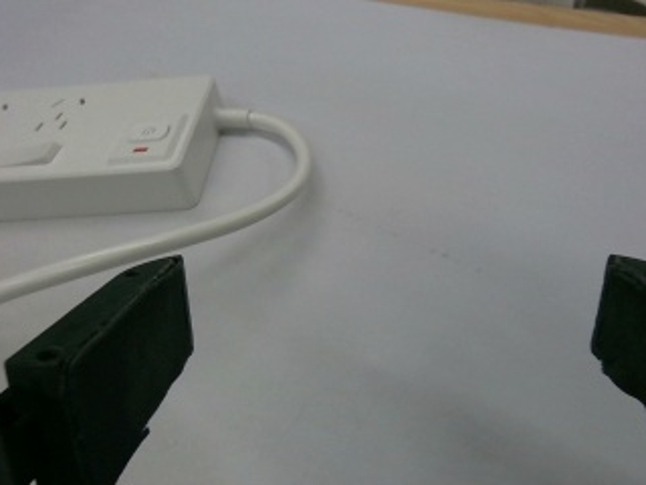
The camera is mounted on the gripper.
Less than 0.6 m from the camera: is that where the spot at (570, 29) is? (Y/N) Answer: Y
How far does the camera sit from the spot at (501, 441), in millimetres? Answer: 125
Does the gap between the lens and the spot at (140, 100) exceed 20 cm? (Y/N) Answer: Y
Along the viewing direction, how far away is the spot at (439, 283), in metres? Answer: 0.17
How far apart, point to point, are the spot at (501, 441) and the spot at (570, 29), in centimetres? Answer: 34
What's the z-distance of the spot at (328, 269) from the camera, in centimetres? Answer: 18
